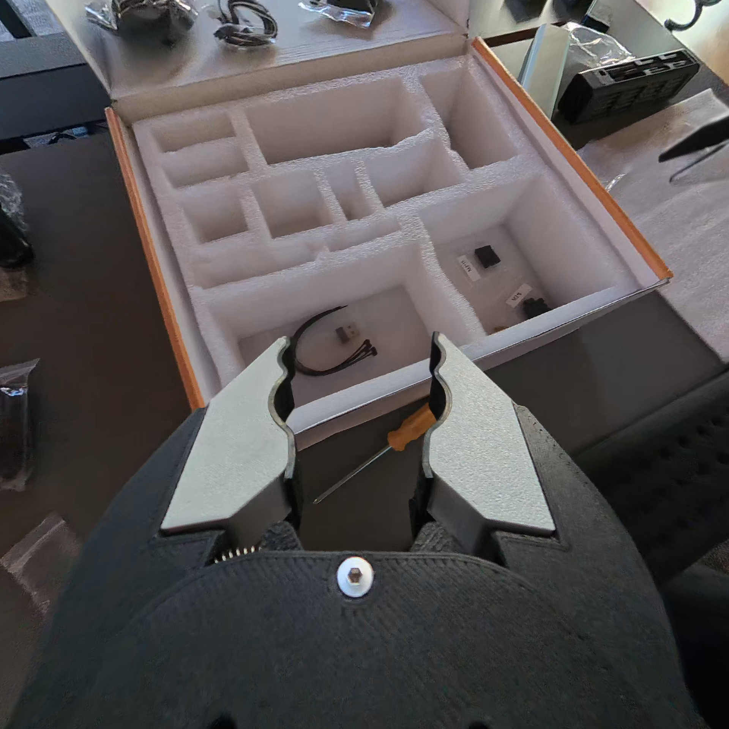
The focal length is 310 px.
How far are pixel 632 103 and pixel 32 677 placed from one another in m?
0.65

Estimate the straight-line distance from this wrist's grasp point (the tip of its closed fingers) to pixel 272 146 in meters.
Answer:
0.25

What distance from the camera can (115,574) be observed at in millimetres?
54

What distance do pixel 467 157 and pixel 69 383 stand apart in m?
0.43

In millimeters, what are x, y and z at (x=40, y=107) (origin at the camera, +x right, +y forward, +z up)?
(-352, 333, 279)

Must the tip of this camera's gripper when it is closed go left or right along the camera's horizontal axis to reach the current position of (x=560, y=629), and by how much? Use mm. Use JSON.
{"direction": "right", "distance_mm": 29}

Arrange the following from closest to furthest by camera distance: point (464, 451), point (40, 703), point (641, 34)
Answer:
point (40, 703), point (464, 451), point (641, 34)

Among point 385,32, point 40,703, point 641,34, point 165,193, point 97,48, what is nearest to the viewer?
point 40,703

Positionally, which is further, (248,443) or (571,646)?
(248,443)

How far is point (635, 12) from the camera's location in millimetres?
477

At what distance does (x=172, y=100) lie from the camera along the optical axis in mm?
247

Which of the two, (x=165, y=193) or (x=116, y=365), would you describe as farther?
(x=116, y=365)

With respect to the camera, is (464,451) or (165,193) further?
(165,193)

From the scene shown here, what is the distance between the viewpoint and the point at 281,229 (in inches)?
11.04

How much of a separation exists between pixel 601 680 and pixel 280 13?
1.563 feet

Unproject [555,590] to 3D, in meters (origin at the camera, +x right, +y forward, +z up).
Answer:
(0.032, 0.052, -0.038)

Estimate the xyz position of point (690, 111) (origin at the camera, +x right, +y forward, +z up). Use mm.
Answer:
(435, 408, 338)

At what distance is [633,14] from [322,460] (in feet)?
2.63

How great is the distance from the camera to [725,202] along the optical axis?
363 mm

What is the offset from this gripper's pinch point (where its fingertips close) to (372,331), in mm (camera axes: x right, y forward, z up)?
(8, 122, 15)

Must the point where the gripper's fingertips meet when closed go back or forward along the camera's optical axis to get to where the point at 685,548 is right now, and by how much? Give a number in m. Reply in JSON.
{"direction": "forward", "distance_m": 0.075}

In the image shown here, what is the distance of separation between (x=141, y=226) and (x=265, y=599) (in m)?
0.24

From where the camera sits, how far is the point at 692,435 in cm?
25.6

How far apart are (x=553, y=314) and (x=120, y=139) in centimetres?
33.9

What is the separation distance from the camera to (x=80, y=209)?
0.977 ft

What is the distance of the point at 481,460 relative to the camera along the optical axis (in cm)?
7.4

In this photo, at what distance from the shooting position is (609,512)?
63mm
